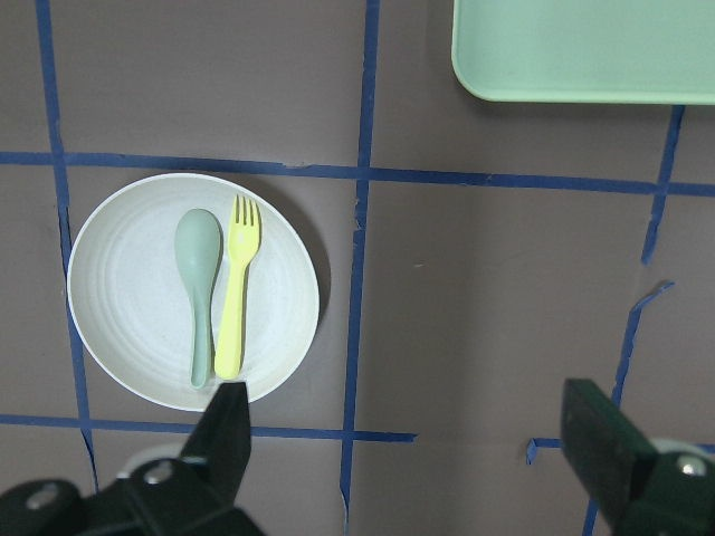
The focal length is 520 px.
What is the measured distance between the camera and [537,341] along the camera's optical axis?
452 mm

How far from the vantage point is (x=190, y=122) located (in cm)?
40.4

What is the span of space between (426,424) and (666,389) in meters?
0.22

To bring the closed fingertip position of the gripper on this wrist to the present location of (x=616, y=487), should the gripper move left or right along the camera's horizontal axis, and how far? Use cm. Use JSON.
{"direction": "right", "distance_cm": 4.2}

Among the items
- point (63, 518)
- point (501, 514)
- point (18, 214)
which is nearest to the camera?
point (63, 518)

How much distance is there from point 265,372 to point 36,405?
215mm

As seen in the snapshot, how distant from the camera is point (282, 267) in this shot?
433 millimetres

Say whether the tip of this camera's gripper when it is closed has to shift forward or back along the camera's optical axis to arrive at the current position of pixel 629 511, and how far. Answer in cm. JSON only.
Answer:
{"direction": "back", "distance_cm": 7.8}

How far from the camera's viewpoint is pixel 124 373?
17.25 inches

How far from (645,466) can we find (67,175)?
0.44 metres

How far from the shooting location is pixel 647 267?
1.429ft

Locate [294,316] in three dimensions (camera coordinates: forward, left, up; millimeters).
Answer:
(439, 61, -42)

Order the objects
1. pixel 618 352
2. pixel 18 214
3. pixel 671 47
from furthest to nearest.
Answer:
pixel 618 352
pixel 18 214
pixel 671 47

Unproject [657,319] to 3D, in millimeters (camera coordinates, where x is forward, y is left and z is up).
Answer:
(448, -250, -46)

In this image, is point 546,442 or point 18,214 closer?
point 18,214

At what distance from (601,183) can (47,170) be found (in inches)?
17.37

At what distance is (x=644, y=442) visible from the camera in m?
0.11

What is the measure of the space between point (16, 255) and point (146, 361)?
13.8cm

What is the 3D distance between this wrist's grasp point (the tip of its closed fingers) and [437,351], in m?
0.30

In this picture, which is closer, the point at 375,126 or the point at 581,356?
the point at 375,126

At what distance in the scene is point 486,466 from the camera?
0.49 m

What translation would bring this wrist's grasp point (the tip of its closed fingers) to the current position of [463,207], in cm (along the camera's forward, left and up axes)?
(26.2, -6.6, 8.6)

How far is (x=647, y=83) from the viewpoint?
39.6 cm

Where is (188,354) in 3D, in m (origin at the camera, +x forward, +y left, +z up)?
(0.455, 0.155, -0.077)

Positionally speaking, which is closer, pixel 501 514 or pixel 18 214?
pixel 18 214

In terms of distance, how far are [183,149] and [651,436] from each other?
0.48 meters

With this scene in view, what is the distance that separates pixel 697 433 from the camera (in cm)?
47.8
